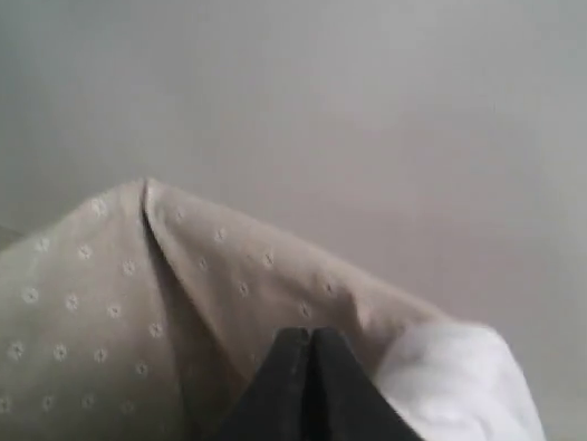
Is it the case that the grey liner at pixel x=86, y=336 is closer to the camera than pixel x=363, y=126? yes
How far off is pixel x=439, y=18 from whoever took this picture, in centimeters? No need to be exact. It's 41cm away.
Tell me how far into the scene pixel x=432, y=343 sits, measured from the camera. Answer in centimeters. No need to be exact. About 23cm from the camera.
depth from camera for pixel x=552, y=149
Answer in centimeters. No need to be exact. I'd say 42cm.
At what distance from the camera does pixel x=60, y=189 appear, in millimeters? Approximately 952mm.
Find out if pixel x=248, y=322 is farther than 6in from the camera yes
